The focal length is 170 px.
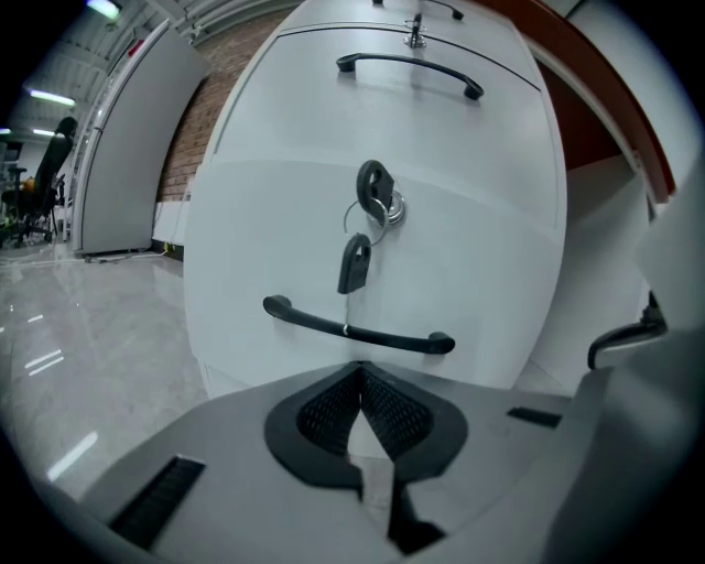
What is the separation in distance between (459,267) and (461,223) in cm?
2.7

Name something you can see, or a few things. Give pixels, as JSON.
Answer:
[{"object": "bottom handle", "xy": [355, 329]}, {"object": "black fob", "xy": [355, 262]}]

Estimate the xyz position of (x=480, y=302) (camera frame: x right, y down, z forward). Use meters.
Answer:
(0.083, 0.013, 0.094)

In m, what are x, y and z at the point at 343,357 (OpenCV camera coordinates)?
(-0.008, 0.055, 0.116)

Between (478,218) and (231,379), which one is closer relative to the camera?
(478,218)

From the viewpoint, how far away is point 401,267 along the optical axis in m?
0.10

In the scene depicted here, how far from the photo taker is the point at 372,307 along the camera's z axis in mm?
99

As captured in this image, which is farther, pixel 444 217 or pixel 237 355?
pixel 237 355

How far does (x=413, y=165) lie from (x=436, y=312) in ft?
0.30

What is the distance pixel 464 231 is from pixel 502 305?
6.0 cm

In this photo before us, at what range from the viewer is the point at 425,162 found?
0.09 meters

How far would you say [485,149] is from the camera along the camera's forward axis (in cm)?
7.9

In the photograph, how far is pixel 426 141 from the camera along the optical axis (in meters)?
0.08

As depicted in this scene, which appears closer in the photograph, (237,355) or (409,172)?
(409,172)

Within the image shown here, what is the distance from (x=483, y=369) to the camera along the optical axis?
0.10 meters

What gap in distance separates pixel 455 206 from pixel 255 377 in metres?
0.20

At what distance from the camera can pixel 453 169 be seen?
86 mm

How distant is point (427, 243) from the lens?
92 millimetres
